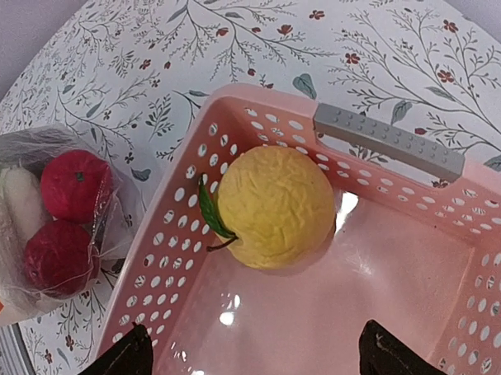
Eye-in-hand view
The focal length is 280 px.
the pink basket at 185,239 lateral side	left
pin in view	N
